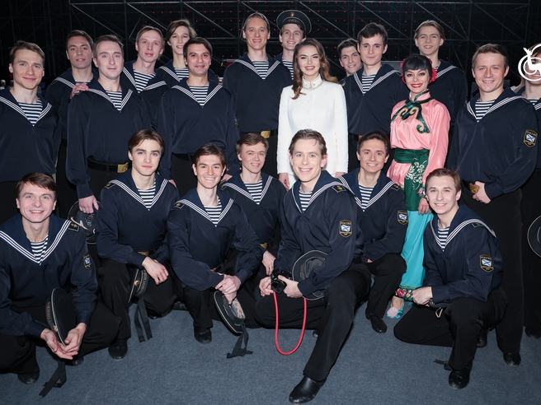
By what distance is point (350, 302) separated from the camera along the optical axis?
255cm

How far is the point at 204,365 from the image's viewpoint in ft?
9.04

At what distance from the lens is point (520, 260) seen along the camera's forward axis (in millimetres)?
2822

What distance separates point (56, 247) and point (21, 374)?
0.70 meters

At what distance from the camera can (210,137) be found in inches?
140

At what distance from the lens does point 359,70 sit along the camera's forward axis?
12.2 feet

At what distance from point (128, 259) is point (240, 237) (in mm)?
704

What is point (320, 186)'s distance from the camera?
2878 mm

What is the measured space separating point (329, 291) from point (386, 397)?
1.94 ft

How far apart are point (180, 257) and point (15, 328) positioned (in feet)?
3.07

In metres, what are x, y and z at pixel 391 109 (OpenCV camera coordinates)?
(0.89, -0.68, 3.57)

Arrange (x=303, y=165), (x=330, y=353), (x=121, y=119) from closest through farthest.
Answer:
(x=330, y=353), (x=303, y=165), (x=121, y=119)

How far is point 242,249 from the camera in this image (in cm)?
316

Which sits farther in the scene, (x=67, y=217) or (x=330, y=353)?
(x=67, y=217)

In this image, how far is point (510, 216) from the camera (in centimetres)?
280

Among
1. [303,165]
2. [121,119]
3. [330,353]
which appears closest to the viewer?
[330,353]

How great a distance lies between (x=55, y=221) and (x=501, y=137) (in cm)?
256

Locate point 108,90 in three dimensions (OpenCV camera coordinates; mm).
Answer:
(-1137, -790, 3422)

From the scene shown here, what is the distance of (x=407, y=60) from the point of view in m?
3.13

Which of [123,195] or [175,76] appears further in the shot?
[175,76]

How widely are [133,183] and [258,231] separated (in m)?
0.94

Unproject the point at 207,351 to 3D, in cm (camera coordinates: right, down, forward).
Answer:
(-38, 89, 290)
